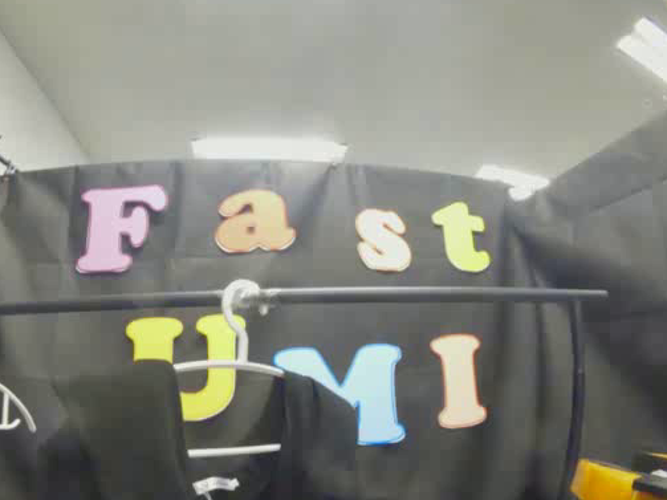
Q1. Could you figure out which of pixel <265, 443> and pixel <240, 391> is farther away?
A1. pixel <240, 391>

Q2. Would pixel <273, 127> be farther from the viewpoint than pixel <532, 470>? Yes or no?
A2. yes

Q3. Is pixel <36, 395> further back in the scene than pixel <500, 142>? Yes or no?
A3. no

Q4. distance from camera to pixel <13, 492> (inches)? Roughly is fine. Digits only.
A4. 26

